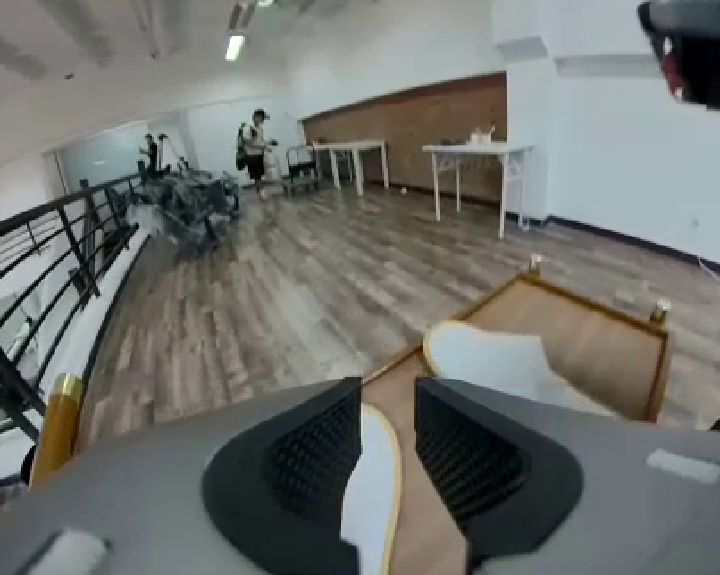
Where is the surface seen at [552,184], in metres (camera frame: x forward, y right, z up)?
(1.868, 1.663, 0.855)

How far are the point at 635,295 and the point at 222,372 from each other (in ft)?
7.594

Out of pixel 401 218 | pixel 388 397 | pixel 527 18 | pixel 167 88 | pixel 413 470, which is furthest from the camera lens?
pixel 167 88

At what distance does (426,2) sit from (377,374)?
138.09 inches

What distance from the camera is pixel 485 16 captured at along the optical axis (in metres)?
1.529

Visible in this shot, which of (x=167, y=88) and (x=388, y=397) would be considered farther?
(x=167, y=88)

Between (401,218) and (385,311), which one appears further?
(401,218)

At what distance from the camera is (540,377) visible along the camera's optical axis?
27.0 cm

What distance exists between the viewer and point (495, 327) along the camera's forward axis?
1.215 feet

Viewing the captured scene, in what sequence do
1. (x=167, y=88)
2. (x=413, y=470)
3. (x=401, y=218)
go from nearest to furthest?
1. (x=413, y=470)
2. (x=401, y=218)
3. (x=167, y=88)

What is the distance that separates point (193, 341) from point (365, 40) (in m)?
4.016

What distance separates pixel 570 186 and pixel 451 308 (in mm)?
1636

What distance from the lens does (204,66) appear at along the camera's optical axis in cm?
365.6

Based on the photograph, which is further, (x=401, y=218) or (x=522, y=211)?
(x=401, y=218)

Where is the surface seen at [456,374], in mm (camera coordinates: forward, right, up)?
(307, 113, -106)

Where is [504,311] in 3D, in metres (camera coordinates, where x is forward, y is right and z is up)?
(0.394, 0.228, -0.043)

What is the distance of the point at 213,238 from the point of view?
2678mm

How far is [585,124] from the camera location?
56.42 inches

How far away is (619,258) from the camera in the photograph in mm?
1455

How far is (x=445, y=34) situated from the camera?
192.4cm

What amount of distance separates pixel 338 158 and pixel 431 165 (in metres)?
2.147

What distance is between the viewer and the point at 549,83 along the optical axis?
4.586ft

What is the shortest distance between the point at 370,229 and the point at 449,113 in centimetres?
159.4
